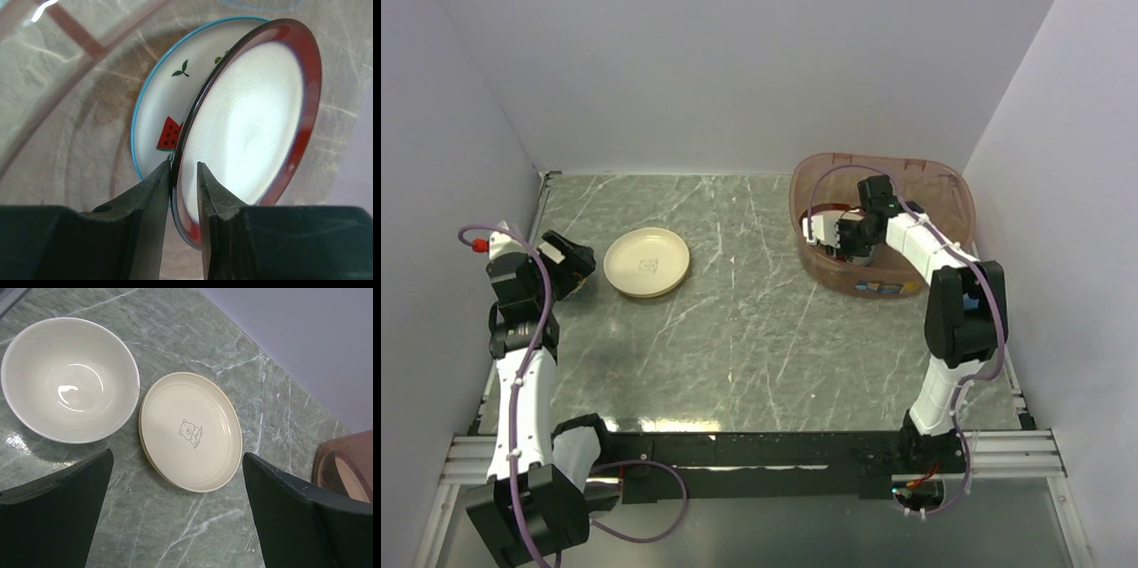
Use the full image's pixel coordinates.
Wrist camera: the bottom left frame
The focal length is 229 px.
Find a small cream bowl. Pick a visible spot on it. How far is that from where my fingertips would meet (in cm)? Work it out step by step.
Where the fingertips would meet: at (176, 456), depth ≈ 14.9 cm
Small cream bowl: at (70, 378), depth ≈ 25.4 cm
Ahead = object depth - fingertip depth = 25.4 - 14.9 = 10.5 cm
Right of the fingertips ≈ -12.4 cm
Down from the fingertips ≈ -7.5 cm
Total distance = √(ahead² + right² + down²) = √(10.5² + (-12.4)² + (-7.5)²) = 17.9 cm
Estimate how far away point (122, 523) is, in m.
0.312
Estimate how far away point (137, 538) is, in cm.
31.7
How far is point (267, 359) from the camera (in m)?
0.577
